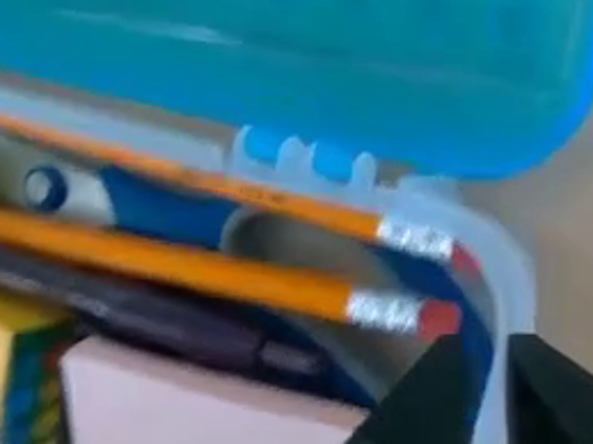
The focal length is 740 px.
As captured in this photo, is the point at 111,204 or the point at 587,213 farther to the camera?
the point at 111,204

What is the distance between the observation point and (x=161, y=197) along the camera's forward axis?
0.550ft

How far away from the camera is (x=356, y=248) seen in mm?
152

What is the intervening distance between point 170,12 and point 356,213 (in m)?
0.071

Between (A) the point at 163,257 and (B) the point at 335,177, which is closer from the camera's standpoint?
(B) the point at 335,177

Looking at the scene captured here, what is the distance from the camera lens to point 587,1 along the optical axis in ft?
0.413

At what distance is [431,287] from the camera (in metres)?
0.140

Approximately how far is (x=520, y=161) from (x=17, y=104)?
0.108 m

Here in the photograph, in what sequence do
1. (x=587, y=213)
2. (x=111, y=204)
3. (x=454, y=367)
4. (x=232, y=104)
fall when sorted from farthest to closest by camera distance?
(x=111, y=204) > (x=232, y=104) > (x=587, y=213) > (x=454, y=367)

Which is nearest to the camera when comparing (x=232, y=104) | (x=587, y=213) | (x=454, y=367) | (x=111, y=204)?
(x=454, y=367)

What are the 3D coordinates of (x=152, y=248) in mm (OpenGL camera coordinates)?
(-29, -6, -162)

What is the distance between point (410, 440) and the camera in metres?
0.068

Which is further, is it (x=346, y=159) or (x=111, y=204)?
(x=111, y=204)

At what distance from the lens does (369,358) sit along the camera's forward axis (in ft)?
0.498

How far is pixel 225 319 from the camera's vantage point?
157 mm

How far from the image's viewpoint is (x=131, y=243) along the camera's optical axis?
0.165m

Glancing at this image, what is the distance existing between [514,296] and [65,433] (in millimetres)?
108

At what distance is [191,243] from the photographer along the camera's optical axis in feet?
0.543

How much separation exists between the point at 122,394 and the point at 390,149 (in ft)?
0.248

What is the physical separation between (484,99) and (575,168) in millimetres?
22

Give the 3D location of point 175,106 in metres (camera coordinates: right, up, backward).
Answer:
(-0.024, 0.024, -0.159)

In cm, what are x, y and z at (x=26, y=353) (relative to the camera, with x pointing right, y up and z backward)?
(-5.7, -2.8, -17.0)

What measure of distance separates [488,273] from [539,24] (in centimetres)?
4.7
